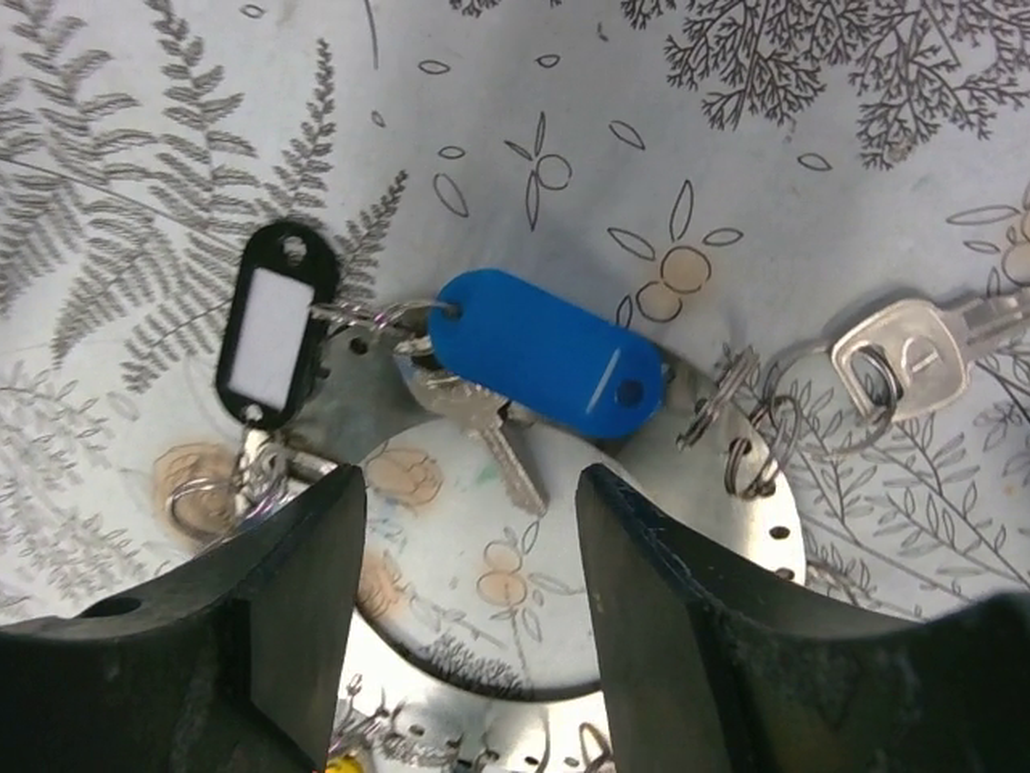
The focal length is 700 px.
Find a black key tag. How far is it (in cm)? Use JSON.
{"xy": [288, 264], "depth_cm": 15.0}
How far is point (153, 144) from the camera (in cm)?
14.9
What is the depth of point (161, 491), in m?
0.191
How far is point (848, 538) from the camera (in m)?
0.150
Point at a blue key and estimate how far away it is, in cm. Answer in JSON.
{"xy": [520, 342], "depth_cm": 13.4}
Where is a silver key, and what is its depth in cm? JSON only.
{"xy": [929, 338], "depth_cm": 13.0}
